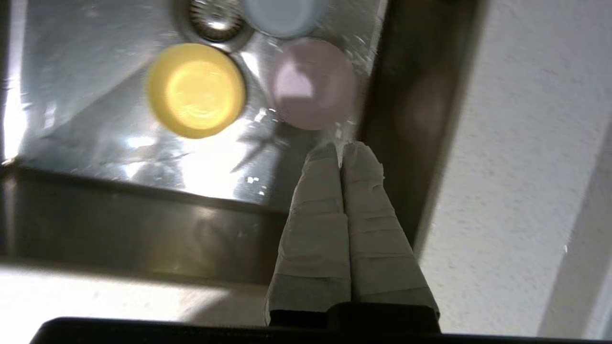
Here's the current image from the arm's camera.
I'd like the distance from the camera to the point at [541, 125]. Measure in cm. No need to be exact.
around 29 cm

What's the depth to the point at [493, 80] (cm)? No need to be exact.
around 28 cm

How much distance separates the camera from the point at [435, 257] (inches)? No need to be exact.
around 12 in

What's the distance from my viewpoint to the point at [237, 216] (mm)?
around 449 mm

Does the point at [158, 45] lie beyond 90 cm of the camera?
no

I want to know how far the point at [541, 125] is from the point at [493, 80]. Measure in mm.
around 66 mm

